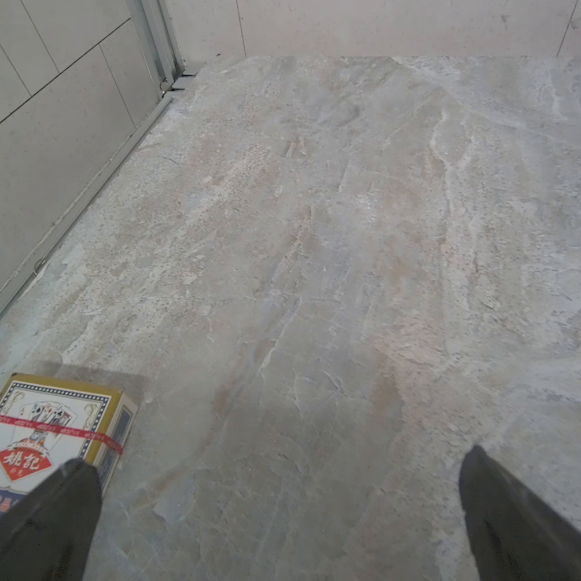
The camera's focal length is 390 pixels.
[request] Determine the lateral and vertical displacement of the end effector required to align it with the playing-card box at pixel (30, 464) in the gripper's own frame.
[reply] left by 101 millimeters and down by 54 millimeters
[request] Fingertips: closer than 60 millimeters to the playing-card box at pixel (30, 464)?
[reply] no
